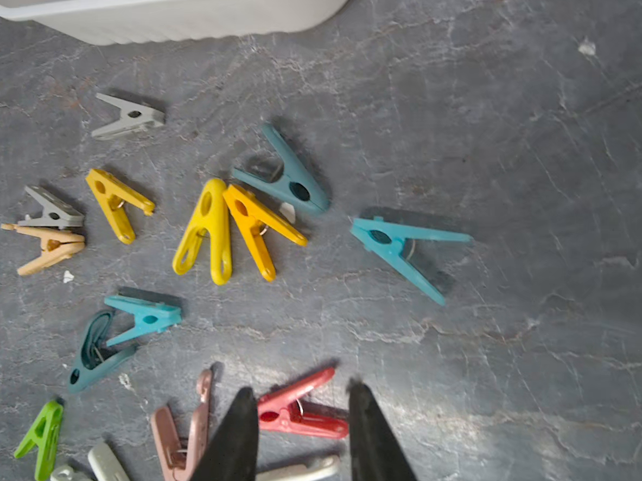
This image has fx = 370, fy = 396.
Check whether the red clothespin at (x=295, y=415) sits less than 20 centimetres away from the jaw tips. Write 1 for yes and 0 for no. 1
